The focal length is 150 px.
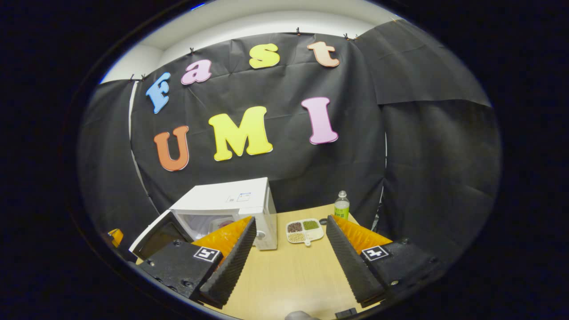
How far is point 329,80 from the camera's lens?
715mm

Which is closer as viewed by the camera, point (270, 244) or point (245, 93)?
point (270, 244)

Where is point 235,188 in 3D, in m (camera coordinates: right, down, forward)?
(-0.228, 0.126, 0.585)

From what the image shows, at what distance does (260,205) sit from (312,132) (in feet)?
1.831

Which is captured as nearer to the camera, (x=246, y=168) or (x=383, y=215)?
(x=246, y=168)

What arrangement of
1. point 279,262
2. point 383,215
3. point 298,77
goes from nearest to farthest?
point 279,262 < point 298,77 < point 383,215

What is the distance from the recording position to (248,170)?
801 millimetres

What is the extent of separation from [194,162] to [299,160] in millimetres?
635

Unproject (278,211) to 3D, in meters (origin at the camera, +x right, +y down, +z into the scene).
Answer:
(-0.053, 0.344, 0.849)

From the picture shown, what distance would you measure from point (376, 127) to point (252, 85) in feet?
2.818

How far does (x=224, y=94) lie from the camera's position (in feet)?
2.266

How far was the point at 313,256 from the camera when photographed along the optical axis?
391mm

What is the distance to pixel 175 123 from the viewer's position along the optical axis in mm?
634

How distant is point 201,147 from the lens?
0.726 m

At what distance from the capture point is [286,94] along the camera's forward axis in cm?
72.8

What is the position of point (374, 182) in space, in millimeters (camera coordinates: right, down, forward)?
(645, 158, 905)

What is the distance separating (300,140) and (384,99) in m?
0.692

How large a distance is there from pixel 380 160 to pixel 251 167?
89.3 centimetres

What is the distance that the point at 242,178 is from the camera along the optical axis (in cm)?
80.8

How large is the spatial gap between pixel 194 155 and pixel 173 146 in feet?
0.541

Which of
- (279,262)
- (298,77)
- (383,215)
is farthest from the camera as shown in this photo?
(383,215)

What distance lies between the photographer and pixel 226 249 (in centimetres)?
7.6
